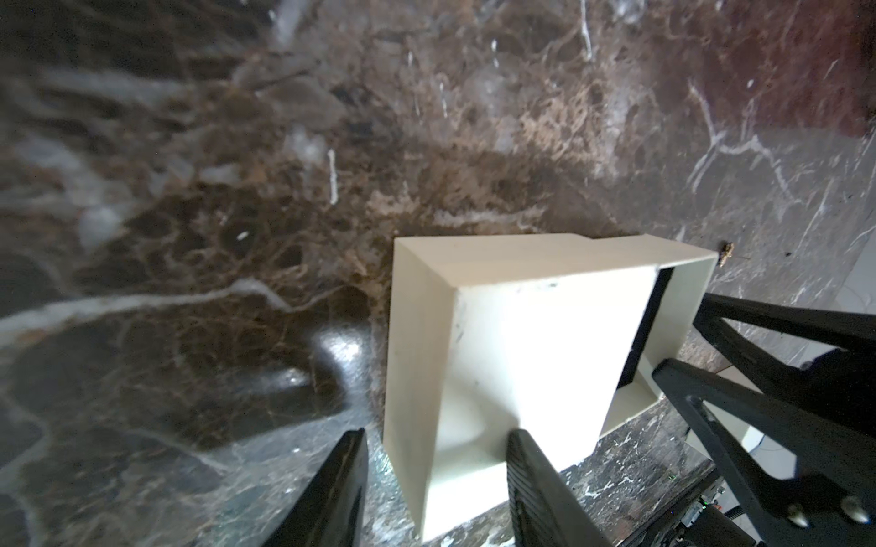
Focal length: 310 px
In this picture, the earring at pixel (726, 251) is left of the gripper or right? right
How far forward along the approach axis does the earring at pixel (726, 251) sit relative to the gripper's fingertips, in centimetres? 13.1 cm
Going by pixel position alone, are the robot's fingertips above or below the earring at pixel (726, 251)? below
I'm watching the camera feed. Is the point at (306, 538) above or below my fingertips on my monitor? below
